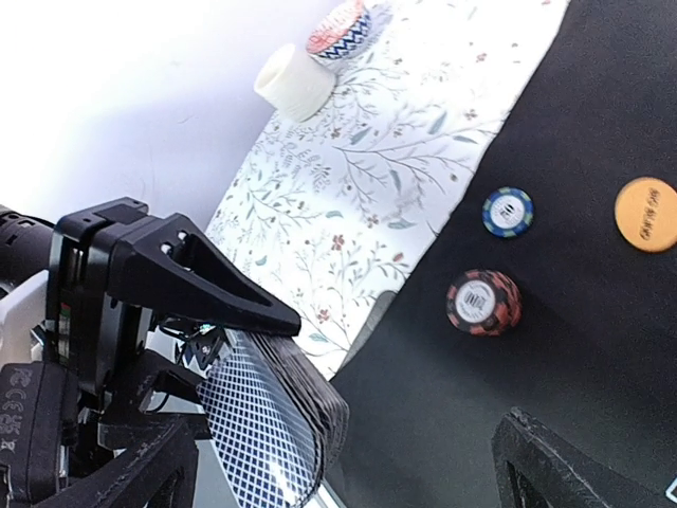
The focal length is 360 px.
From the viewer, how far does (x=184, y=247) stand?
0.146 metres

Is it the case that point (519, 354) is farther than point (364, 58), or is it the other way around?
point (364, 58)

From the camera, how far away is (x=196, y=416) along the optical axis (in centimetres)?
14.4

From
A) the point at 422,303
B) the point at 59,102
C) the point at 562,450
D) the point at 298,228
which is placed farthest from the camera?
the point at 59,102

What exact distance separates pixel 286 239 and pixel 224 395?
0.309 m

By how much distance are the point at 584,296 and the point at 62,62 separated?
763 millimetres

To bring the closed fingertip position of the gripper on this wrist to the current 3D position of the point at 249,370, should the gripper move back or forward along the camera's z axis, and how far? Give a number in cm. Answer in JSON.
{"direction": "forward", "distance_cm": 4.3}

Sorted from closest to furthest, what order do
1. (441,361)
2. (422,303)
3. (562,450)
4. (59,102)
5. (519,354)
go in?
1. (562,450)
2. (519,354)
3. (441,361)
4. (422,303)
5. (59,102)

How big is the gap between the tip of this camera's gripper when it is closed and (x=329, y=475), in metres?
0.194

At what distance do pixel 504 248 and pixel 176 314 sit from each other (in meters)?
0.216

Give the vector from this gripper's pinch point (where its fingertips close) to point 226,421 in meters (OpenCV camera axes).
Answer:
(-0.048, 0.017, 0.039)

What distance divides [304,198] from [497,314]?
30.2 centimetres

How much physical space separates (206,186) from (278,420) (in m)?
0.643

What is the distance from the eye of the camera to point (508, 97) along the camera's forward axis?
0.280 m

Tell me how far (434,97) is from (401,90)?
0.057 m

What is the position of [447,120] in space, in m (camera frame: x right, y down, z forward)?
(0.104, -0.127, 0.323)

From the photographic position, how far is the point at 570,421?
0.167 meters

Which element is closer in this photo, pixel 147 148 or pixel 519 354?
pixel 519 354

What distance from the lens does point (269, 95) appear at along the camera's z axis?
47.9 cm

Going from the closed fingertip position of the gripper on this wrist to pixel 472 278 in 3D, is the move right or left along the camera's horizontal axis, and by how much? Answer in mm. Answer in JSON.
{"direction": "right", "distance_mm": 82}

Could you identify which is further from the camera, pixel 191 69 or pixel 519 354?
pixel 191 69

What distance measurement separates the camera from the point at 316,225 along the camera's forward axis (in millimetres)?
407

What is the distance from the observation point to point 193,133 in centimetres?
62.1

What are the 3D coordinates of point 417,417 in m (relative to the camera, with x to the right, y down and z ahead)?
(0.056, 0.120, 0.239)

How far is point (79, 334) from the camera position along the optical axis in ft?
0.352

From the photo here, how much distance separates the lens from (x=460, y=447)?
208mm

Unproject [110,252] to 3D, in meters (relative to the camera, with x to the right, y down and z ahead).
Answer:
(-0.076, 0.000, 0.103)
